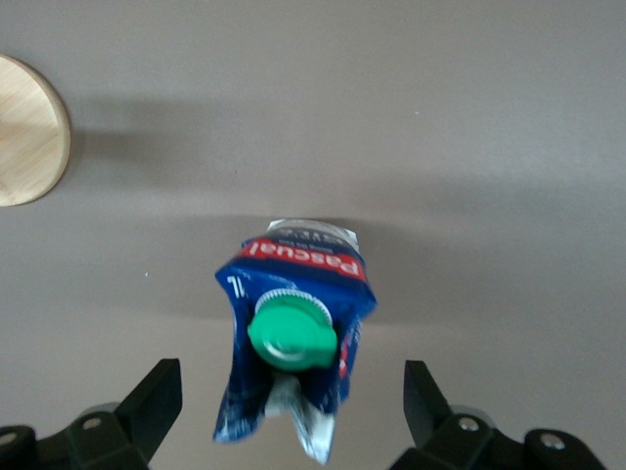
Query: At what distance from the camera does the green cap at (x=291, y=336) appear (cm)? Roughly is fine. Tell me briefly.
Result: The green cap at (x=291, y=336) sits 15 centimeters from the camera.
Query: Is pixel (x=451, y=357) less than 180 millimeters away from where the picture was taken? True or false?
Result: False
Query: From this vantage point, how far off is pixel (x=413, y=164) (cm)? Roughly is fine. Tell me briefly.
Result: Seen from the camera, pixel (x=413, y=164) lies at a depth of 32 centimeters.
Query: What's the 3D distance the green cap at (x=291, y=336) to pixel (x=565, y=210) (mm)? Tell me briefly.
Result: The distance from the green cap at (x=291, y=336) to pixel (x=565, y=210) is 301 millimeters.
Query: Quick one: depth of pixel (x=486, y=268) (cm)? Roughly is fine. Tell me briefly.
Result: The camera sees pixel (x=486, y=268) at a depth of 34 centimeters.
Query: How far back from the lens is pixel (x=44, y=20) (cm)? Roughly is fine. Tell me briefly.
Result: Pixel (x=44, y=20) sits 30 centimeters from the camera.
